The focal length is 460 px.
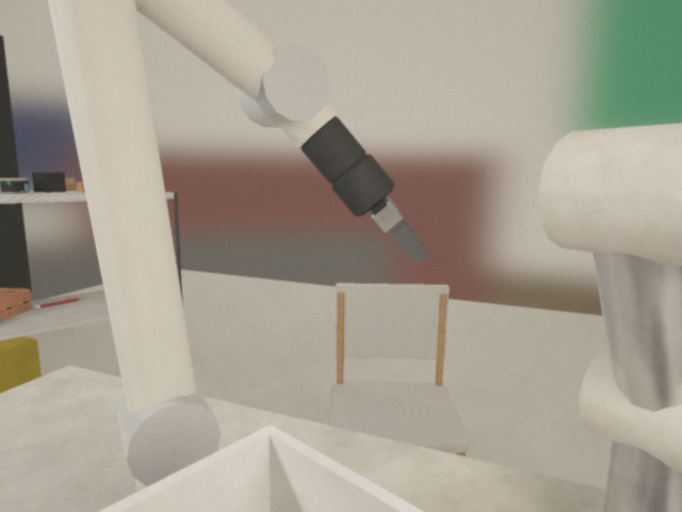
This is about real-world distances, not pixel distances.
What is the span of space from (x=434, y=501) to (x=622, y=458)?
243mm

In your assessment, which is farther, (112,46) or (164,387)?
(164,387)

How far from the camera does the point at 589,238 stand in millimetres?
360

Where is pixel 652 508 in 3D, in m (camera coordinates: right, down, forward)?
(0.296, 0.239, 0.430)

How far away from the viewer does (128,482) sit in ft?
2.049

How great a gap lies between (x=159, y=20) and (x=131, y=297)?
273 mm

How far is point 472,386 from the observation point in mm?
2752

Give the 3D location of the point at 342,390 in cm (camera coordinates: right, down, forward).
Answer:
(0.6, 50.2, 169.9)

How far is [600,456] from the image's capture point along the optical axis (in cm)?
207.6

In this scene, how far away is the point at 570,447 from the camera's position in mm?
2140

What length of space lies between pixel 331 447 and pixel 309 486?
405 millimetres

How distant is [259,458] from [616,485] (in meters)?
0.366

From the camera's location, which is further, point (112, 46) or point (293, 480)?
point (112, 46)

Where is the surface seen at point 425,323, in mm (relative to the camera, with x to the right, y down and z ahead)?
(318, 255, 1714)

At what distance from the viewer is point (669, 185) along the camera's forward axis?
298mm

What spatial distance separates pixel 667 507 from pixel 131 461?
0.508 metres

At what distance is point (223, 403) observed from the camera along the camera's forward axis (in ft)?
2.754

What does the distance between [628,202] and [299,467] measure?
300mm

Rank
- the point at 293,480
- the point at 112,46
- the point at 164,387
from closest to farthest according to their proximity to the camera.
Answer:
the point at 293,480 → the point at 112,46 → the point at 164,387

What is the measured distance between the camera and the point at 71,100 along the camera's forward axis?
1.316 feet

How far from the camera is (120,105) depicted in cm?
40.2

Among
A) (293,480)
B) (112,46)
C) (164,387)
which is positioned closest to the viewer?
(293,480)
